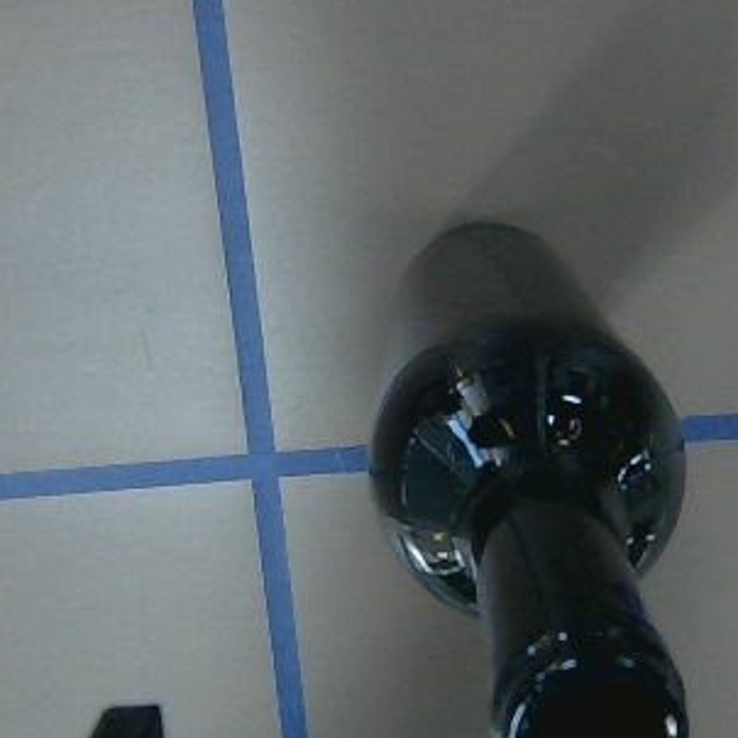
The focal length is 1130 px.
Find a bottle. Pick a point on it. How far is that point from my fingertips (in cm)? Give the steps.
Where the fingertips would meet: pixel (502, 727), depth: about 16.0 cm
Bottle: pixel (524, 445), depth: about 23.3 cm
Ahead = object depth - fingertip depth = 23.3 - 16.0 = 7.3 cm
Right of the fingertips: about 1.0 cm
Down from the fingertips: about -3.2 cm
Distance = sqrt(ahead^2 + right^2 + down^2) = sqrt(7.3^2 + 1.0^2 + (-3.2)^2) = 8.0 cm
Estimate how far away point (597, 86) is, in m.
0.382
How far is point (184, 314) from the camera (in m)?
0.401
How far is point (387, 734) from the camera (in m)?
0.441
